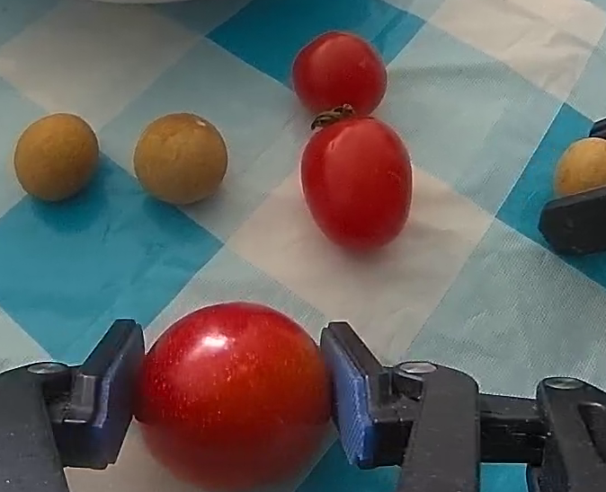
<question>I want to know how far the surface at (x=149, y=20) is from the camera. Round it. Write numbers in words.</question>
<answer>twenty-two centimetres</answer>
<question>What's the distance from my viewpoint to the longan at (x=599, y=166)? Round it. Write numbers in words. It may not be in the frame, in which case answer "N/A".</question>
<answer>eighteen centimetres</answer>
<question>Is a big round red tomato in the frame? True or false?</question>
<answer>true</answer>
